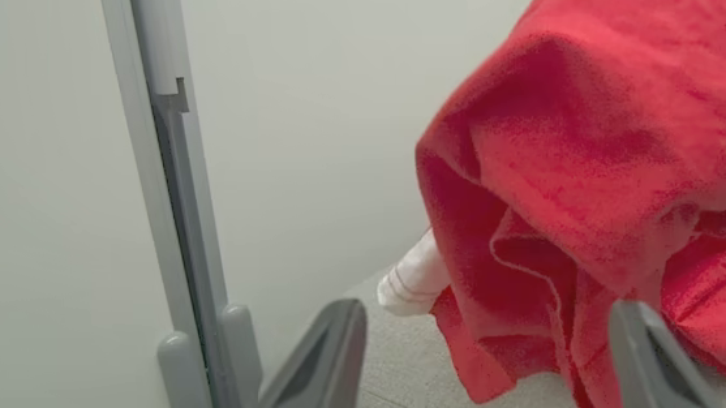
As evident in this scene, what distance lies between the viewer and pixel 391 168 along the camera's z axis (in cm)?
96.7

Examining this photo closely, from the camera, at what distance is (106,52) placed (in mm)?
647

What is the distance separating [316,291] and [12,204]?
1.250 ft

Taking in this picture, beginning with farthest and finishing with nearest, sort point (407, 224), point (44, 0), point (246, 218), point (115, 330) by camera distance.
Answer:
point (407, 224) > point (246, 218) > point (115, 330) > point (44, 0)

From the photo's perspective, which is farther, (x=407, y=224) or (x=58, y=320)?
(x=407, y=224)

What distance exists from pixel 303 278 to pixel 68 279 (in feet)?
0.964

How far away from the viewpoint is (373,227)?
958 millimetres

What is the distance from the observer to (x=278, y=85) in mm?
790

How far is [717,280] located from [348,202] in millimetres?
614

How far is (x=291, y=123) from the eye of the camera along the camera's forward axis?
0.813 m

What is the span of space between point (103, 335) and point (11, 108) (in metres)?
0.224

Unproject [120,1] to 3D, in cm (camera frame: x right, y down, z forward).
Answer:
(-21.1, -17.9, 65.0)

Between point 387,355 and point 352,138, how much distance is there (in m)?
0.484

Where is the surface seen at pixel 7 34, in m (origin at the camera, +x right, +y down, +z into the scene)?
(-0.276, -0.132, 0.586)

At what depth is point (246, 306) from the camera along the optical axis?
0.807 m

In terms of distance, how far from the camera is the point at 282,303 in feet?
2.786

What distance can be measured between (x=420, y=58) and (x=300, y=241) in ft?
1.087

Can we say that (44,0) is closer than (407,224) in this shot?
Yes

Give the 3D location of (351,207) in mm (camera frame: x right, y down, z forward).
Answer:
(-13, 7, 917)

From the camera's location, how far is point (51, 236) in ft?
2.069

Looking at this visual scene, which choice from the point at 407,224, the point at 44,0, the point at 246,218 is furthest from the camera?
the point at 407,224

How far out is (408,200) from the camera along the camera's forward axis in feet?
3.235

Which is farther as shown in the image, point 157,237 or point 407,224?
point 407,224
